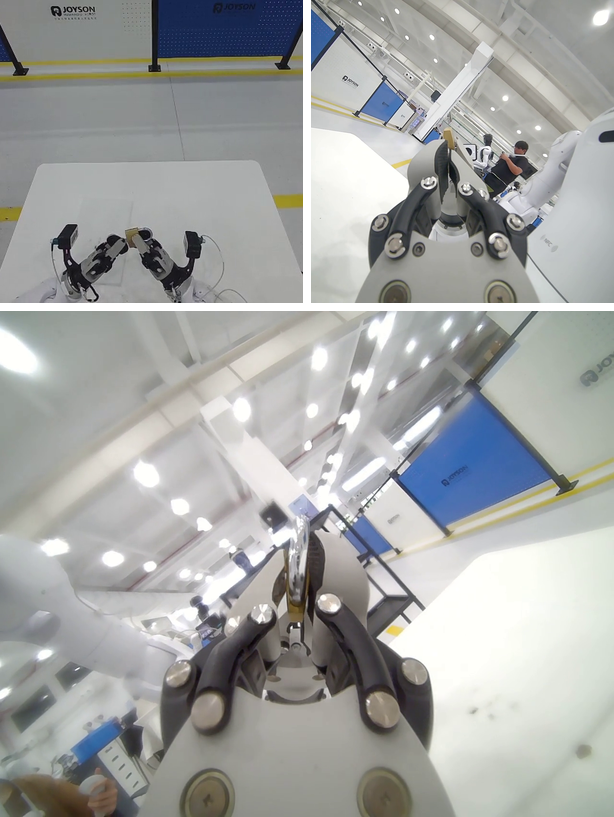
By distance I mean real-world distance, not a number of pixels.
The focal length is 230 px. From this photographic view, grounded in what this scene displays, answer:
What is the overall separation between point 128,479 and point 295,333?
2681 mm

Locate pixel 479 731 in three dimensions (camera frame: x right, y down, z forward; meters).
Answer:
(0.197, 0.202, 0.238)

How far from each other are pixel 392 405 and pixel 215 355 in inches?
144.11

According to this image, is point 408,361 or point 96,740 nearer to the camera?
point 96,740

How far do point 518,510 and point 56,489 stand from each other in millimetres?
4512

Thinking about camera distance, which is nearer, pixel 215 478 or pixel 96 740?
pixel 96 740

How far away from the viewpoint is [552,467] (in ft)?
5.38

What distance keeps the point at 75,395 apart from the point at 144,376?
26.36 inches

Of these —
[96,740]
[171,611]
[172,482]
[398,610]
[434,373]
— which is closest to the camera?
[398,610]

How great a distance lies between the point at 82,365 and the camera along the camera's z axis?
1.79 m

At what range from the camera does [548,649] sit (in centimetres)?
25.6

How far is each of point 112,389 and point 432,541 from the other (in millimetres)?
4103

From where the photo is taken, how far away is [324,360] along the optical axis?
3.15 m

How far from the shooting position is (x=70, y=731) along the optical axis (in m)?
3.80

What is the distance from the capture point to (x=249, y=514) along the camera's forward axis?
17.737ft

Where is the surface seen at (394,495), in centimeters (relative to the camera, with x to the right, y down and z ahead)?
(127.0, -79.1, 319.5)

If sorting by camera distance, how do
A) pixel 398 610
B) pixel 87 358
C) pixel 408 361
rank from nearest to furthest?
pixel 398 610 < pixel 87 358 < pixel 408 361

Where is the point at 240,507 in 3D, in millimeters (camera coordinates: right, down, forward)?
(-1389, -964, 5072)

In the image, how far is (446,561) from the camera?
237.4cm

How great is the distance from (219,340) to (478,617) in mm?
3373

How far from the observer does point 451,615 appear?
18.52 inches

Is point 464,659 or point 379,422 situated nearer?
point 464,659

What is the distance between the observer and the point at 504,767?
19.0cm
